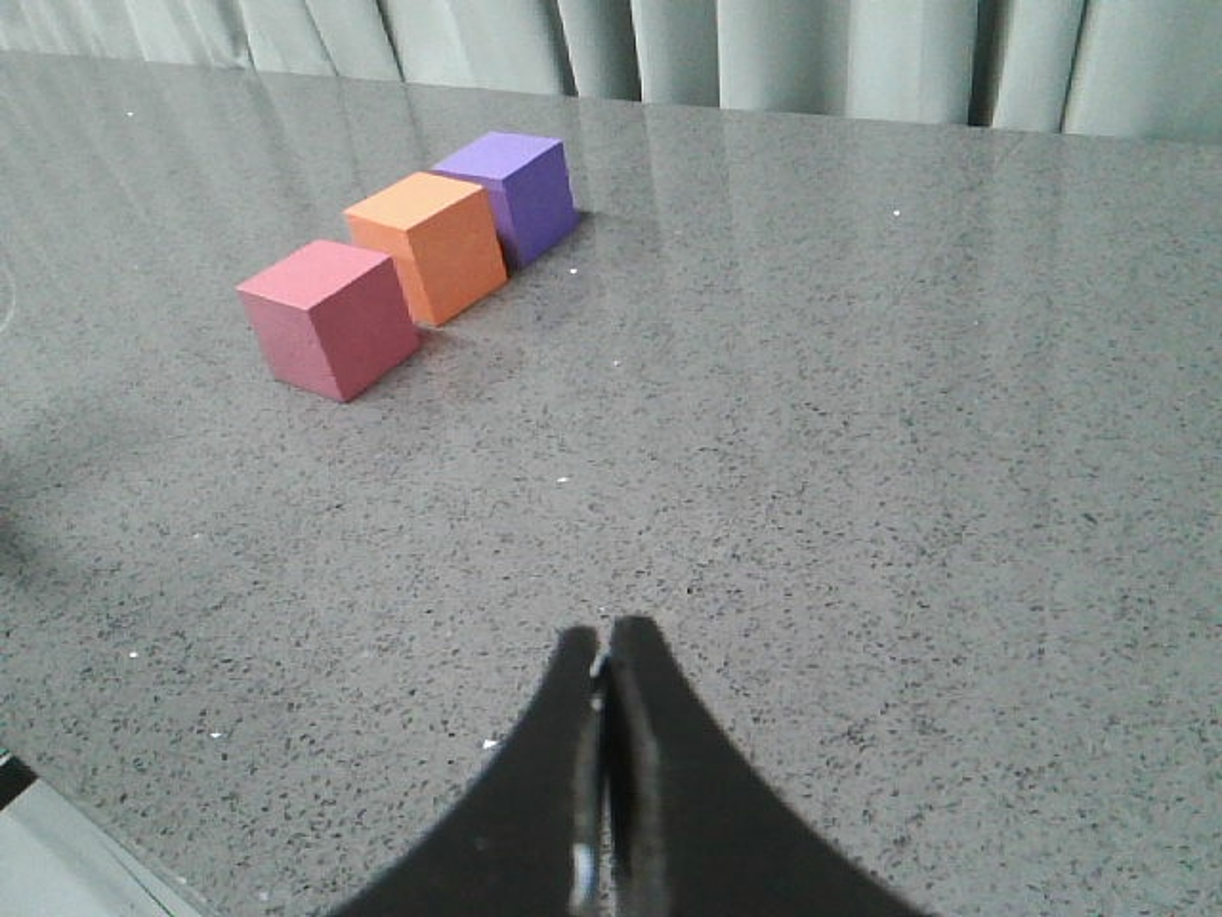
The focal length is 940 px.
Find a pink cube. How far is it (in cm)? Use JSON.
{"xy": [333, 325], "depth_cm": 48.0}
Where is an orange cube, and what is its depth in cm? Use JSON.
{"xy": [430, 220], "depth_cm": 52.4}
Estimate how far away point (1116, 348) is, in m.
0.435
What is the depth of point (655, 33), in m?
0.776
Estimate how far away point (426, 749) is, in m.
0.321
